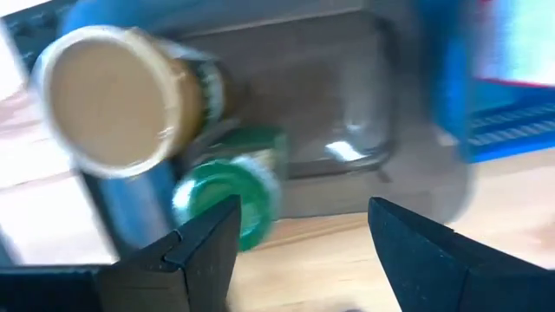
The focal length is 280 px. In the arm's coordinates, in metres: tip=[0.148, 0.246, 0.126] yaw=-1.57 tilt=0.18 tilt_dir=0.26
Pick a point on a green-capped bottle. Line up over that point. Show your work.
Green-capped bottle: at (215, 179)
Going straight down, the gripper lands at: (300, 156)
Gap right in the picture ≈ -0.039 m
Gap up in the picture ≈ 0.008 m, ignoring height (the point only appears below the landing spot because of the viewpoint)
Picture right, in the arm's axes = (cos(yaw), sin(yaw)) = (cos(-1.57), sin(-1.57)) = (0.001, -1.000)
Picture up, in the arm's axes = (-sin(yaw), cos(yaw)) = (1.000, 0.001)
Move = gap right · picture right + gap up · picture up = -0.039 · (0.001, -1.000) + 0.008 · (1.000, 0.001) = (0.008, 0.039) m
New position = tip + move = (0.148, 0.246) + (0.008, 0.039) = (0.156, 0.285) m
Distance to move = √(0.008² + 0.039²) = 0.040 m
Lined up already (within 0.02 m)? 0.040 ≥ 0.02, so no
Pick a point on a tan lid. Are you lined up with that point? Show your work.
Tan lid: at (109, 103)
Going straight down, the gripper lands at: (300, 156)
Gap right in the picture ≈ -0.079 m
Gap up in the picture ≈ 0.041 m
Picture right, in the arm's axes = (cos(yaw), sin(yaw)) = (cos(-1.57), sin(-1.57)) = (0.001, -1.000)
Picture up, in the arm's axes = (-sin(yaw), cos(yaw)) = (1.000, 0.001)
Move = gap right · picture right + gap up · picture up = -0.079 · (0.001, -1.000) + 0.041 · (1.000, 0.001) = (0.041, 0.079) m
New position = tip + move = (0.148, 0.246) + (0.041, 0.079) = (0.189, 0.325) m
Distance to move = √(0.041² + 0.079²) = 0.089 m
Lined up (within 0.02 m)? 0.089 ≥ 0.02, so no
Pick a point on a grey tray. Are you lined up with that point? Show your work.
Grey tray: at (348, 113)
Going straight down, the gripper lands at: (300, 156)
Gap right in the picture ≈ 0.037 m
Gap up in the picture ≈ 0.036 m
Picture right, in the arm's axes = (cos(yaw), sin(yaw)) = (cos(-1.57), sin(-1.57)) = (0.001, -1.000)
Picture up, in the arm's axes = (-sin(yaw), cos(yaw)) = (1.000, 0.001)
Move = gap right · picture right + gap up · picture up = 0.037 · (0.001, -1.000) + 0.036 · (1.000, 0.001) = (0.036, -0.037) m
New position = tip + move = (0.148, 0.246) + (0.036, -0.037) = (0.184, 0.209) m
Distance to move = √(0.036² + (-0.037)²) = 0.052 m
Lined up (within 0.02 m)? 0.052 ≥ 0.02, so no
